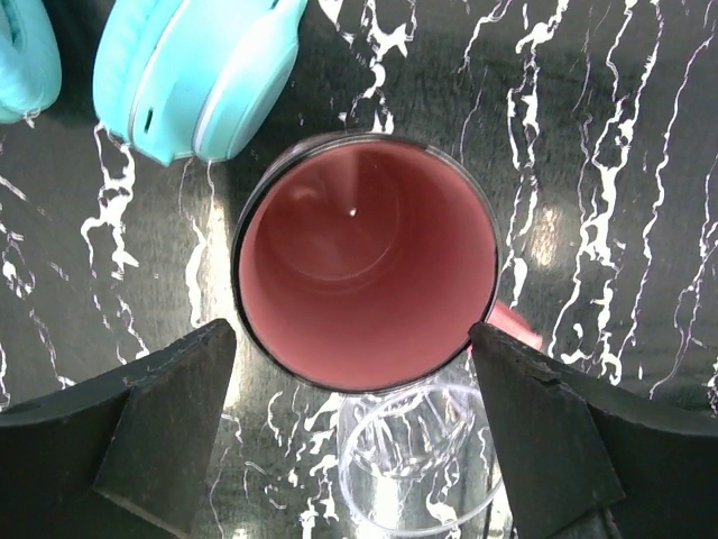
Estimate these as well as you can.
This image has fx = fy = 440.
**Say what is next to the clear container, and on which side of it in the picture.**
The pink mug is next to the clear container, just above it in the picture.

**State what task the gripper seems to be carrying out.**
The gripper seems to be picking up or placing a pink mug.

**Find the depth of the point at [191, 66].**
About 14.9 centimeters.

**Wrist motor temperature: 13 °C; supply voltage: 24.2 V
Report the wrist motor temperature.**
The wrist motor temperature is 13 °C.

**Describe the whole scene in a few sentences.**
A pink mug with a dark rim is seen from above between two dark gripper fingers, over a black surface with white marble-like veins. A clear, round-rimmed container is just below the mug in the picture. Turquoise headphones are partly visible at the upper left.

